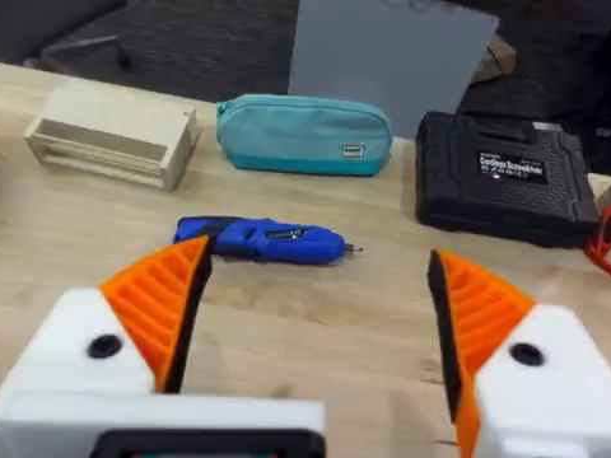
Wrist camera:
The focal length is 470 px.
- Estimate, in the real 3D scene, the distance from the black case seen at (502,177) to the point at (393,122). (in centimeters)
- Just about 109.0 centimeters.
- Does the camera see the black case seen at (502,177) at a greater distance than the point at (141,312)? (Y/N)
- Y
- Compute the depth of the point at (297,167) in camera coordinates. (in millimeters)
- It's 643 millimeters away.
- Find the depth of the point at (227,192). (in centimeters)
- 62.7 centimeters or so.
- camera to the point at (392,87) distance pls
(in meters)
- 1.513 meters, roughly.
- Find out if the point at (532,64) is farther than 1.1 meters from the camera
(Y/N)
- Y
